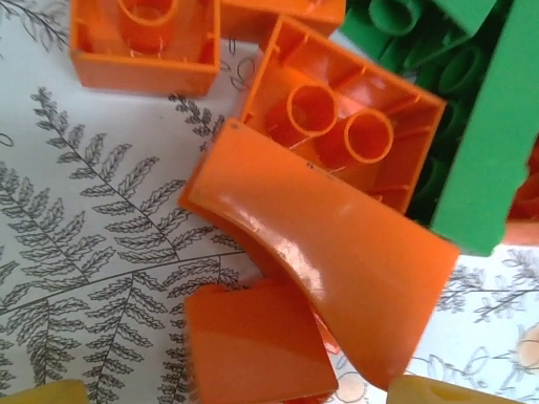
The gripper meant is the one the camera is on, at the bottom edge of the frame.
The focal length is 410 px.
Sideways adjustment for the orange brick seen at (254,360) (cm)?
Answer:
0.4 cm right.
What distance separates the orange brick seen at (254,360) from the camera (cm)?
Answer:
9.3 cm.
Vertically, in the tool's frame, how far is it from the tool tip's line to the orange brick seen at (254,360) (cm)?
Answer:
0.8 cm up.
